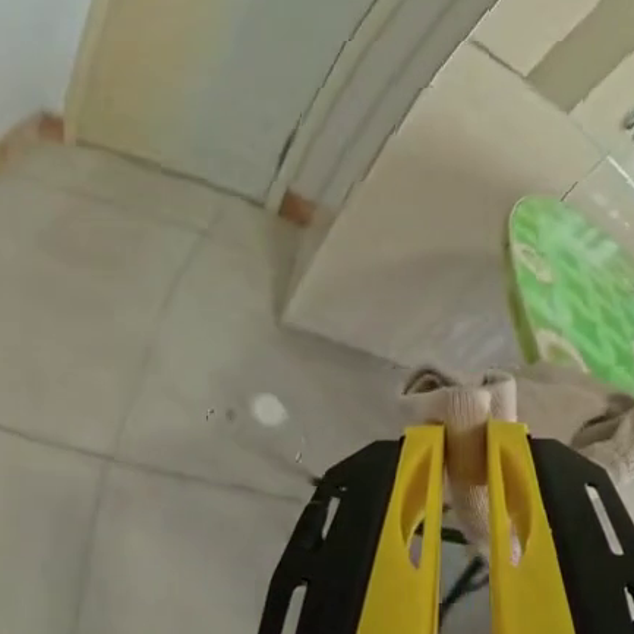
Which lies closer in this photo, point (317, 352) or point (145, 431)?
point (145, 431)

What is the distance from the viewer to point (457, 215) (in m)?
1.094

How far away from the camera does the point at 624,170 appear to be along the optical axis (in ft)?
2.949

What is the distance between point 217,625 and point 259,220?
1480 millimetres

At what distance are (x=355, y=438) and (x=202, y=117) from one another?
4.464ft

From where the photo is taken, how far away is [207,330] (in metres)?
1.285

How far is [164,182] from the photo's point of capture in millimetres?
1749

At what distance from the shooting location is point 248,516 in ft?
3.029

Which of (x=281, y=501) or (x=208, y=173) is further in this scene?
(x=208, y=173)

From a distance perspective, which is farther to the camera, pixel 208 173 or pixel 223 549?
pixel 208 173

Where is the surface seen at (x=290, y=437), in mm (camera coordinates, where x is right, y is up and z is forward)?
(-81, -325, 1126)

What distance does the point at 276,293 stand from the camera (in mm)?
1502

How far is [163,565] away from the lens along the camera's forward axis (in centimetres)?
78.8

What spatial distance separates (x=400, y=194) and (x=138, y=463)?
0.927m

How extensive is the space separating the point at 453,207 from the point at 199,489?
962 mm

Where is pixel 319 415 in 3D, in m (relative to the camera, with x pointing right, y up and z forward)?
(0.003, -0.286, 1.212)

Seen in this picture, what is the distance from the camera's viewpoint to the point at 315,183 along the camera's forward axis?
1726mm

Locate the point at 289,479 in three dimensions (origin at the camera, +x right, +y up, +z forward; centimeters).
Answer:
(-8.7, -41.2, 102.9)

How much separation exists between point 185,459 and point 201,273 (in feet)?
2.235

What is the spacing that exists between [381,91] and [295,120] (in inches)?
13.95

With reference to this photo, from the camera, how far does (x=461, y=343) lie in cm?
143.0
